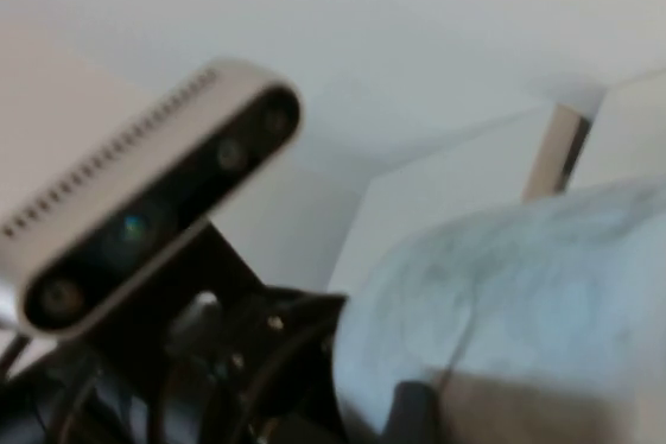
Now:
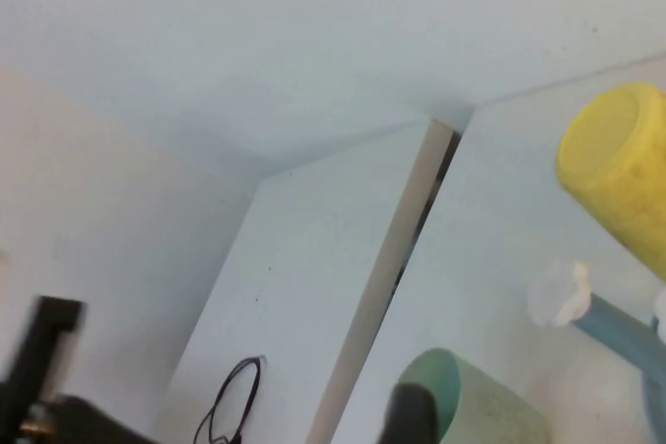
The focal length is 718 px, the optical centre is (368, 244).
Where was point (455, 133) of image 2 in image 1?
[582, 117]
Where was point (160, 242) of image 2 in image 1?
[276, 244]
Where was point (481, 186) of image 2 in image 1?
[621, 175]
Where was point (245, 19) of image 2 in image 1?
[355, 13]
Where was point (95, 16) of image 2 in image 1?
[207, 23]
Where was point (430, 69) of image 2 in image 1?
[557, 49]
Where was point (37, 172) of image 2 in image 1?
hidden
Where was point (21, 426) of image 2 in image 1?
moved
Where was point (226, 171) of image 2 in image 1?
[337, 170]
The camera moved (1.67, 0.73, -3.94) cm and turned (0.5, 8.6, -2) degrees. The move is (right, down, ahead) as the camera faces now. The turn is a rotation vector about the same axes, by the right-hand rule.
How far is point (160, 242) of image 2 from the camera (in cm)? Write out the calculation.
Match in image 1: (276, 244)
Lens distortion: small
Without the rotation = (276, 244) rotated by (-0.5, -8.6, 2) degrees = (163, 245)
Disparity in x = 163 - 160 = 3 px, too small to triangulate
Depth ≈ 163.0 cm
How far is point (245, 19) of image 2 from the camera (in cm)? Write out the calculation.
Match in image 1: (355, 13)
Lens distortion: small
Without the rotation = (355, 13) rotated by (-0.5, -8.6, 2) degrees = (254, 15)
Disparity in x = 254 - 245 = 9 px, too small to triangulate
Depth ≈ 83.6 cm
